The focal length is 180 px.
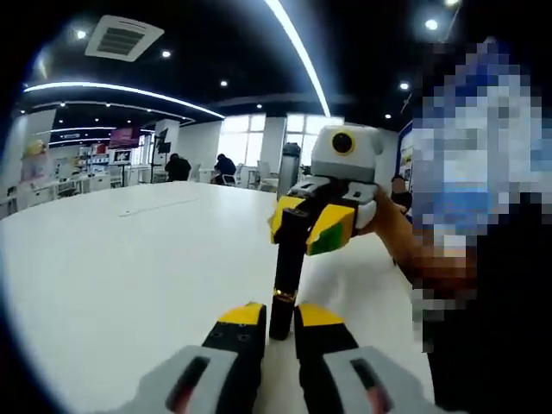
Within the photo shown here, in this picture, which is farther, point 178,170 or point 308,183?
point 178,170

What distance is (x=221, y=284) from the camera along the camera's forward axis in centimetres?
18.0

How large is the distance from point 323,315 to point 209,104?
5433mm

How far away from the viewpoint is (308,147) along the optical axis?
442.0 cm

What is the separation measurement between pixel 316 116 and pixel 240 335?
5.092 m

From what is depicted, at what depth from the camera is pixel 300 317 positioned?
0.094m

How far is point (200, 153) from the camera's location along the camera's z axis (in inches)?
205.73

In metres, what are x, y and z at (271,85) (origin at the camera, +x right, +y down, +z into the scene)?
(-0.166, -2.772, 3.066)

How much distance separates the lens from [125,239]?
22.5cm

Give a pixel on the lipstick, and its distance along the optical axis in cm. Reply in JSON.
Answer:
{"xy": [285, 276], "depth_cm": 10.5}

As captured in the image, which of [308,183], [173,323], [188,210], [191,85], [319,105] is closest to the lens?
[173,323]

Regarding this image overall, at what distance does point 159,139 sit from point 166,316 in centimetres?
399.2

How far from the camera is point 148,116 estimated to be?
408.2 centimetres

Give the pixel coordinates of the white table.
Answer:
[112, 267]

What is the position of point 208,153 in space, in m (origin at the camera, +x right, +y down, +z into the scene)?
(-2.227, -2.054, 5.156)

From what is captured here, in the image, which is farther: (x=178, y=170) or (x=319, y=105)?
(x=319, y=105)

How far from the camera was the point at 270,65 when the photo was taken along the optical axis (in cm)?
231.9

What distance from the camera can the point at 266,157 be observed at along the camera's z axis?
4776mm
